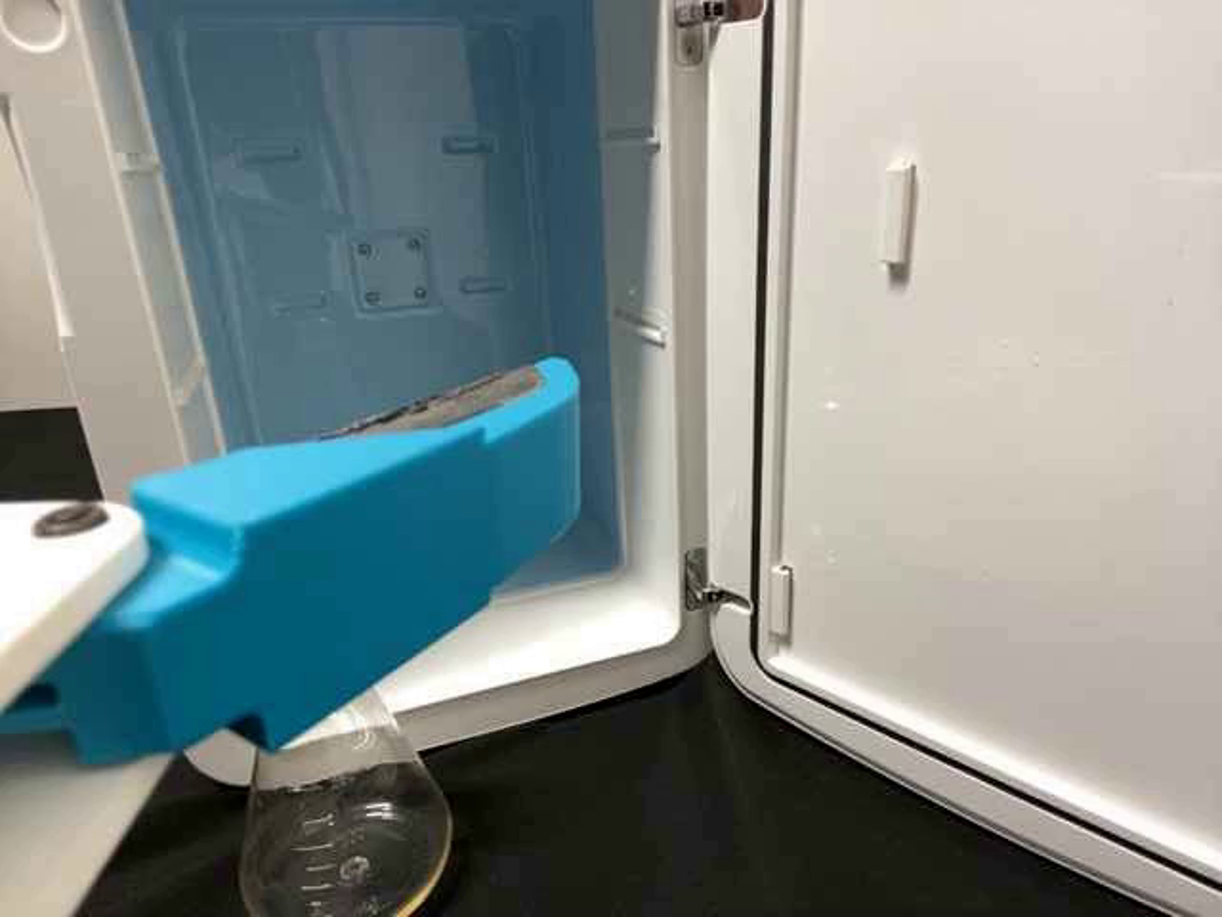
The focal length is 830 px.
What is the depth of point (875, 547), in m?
0.359
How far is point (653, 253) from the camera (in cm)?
39.3
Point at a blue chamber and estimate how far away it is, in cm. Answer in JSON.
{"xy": [380, 251], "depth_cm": 53.4}
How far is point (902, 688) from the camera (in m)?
0.370
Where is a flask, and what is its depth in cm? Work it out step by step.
Pixel: (346, 831)
Endpoints: (247, 803), (447, 803)
Span in pixels = 447 - 247 = 200 px
True span ≈ 8.5 cm
Depth = focal length × true span / span in pixels = 830 × 8.5 / 200 = 35.3 cm
